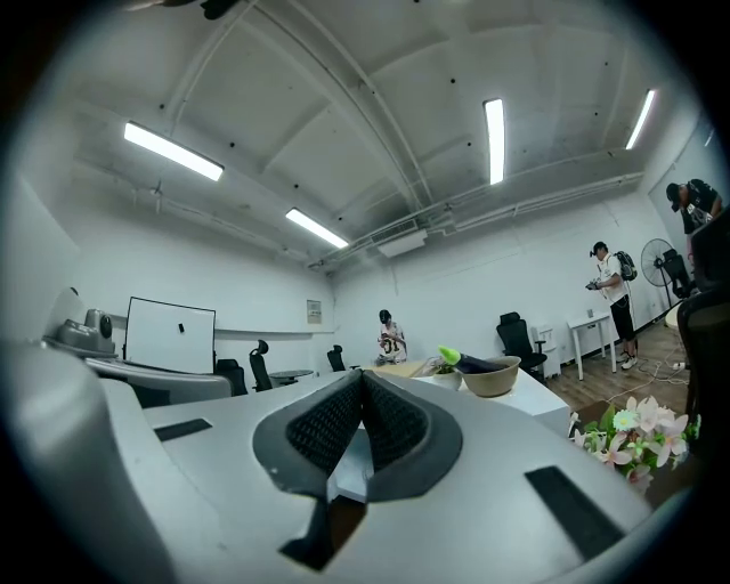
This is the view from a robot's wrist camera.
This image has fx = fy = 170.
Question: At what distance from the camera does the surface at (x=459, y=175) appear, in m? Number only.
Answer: 2.57

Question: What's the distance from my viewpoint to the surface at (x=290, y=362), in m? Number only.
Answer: 3.18

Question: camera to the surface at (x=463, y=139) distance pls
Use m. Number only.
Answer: 1.93

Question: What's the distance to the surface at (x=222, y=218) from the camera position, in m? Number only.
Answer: 2.18

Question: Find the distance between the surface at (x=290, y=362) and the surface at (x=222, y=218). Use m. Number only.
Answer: 2.89

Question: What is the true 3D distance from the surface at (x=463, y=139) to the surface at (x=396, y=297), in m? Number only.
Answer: 3.16

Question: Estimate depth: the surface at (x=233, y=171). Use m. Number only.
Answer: 1.62

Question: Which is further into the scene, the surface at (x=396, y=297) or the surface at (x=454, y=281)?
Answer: surface at (x=396, y=297)

